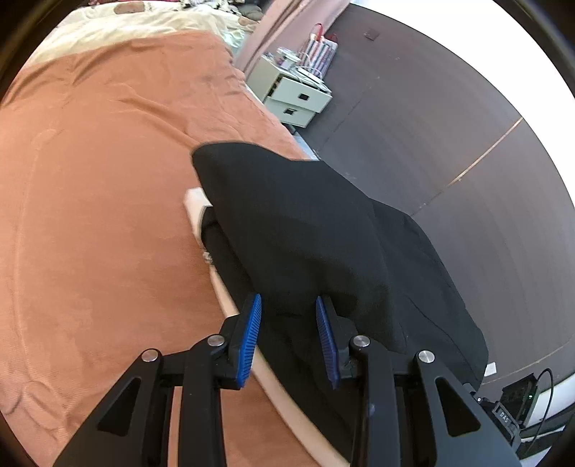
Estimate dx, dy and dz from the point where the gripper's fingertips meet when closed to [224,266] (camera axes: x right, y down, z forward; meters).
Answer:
(-0.044, -0.019, 0.024)

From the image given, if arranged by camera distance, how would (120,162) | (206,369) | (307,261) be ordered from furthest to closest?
(120,162)
(307,261)
(206,369)

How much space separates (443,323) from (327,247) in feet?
0.64

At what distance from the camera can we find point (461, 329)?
210mm

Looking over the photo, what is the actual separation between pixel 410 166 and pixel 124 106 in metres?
1.16

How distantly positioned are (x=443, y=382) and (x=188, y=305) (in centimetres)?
19.3

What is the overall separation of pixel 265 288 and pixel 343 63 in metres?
1.51

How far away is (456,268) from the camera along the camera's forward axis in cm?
88.0

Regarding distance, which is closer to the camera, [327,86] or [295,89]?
[295,89]

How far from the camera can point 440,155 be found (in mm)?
822

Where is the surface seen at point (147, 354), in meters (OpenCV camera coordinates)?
(-0.050, 0.040, 0.062)

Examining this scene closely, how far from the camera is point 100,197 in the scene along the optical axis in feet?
0.59

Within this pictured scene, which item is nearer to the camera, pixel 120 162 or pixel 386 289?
pixel 386 289

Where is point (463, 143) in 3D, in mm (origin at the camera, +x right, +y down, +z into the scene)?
(829, -467, 714)

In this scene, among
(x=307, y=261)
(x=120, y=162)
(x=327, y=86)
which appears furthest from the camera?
(x=327, y=86)

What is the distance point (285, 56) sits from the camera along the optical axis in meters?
0.84

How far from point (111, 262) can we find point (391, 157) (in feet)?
3.97

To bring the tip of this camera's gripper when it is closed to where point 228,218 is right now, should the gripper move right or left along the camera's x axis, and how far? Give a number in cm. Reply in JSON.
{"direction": "left", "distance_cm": 3.8}

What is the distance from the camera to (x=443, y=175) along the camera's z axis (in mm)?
838

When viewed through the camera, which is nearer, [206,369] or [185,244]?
[206,369]

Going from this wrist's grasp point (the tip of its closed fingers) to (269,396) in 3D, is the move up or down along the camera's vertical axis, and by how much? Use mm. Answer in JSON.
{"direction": "down", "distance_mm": 95}

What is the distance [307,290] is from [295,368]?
52 mm

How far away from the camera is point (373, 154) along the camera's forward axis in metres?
1.09

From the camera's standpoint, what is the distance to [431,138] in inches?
32.61

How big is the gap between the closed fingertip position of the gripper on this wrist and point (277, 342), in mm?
28

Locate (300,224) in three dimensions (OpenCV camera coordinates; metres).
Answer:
(0.008, -0.012, 0.134)

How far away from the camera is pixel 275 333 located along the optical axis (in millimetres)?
133
